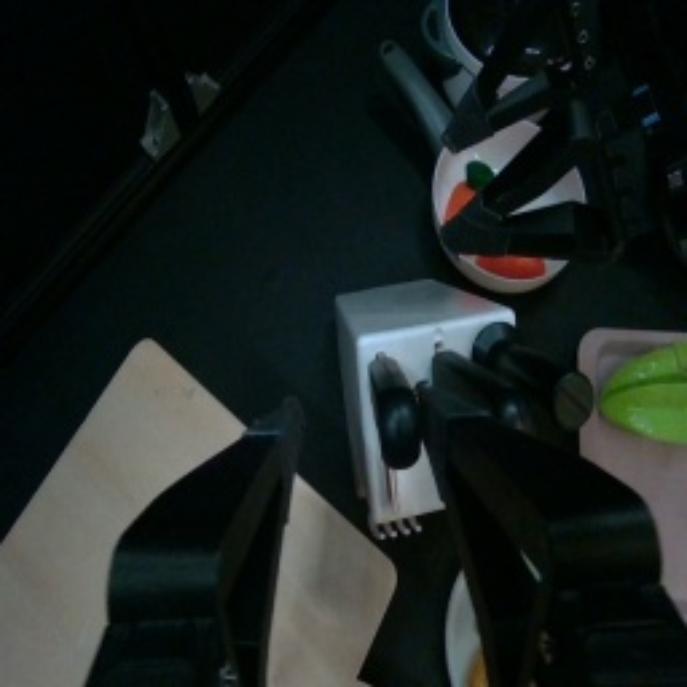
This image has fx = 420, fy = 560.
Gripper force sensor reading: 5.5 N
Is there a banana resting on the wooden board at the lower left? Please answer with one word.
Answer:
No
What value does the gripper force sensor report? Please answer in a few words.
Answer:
5.5 N
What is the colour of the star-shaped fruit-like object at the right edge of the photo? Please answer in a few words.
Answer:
Bright green
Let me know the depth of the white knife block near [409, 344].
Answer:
Estimated at 19.4 cm.
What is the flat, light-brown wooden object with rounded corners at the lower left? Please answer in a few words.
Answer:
A wooden cutting board
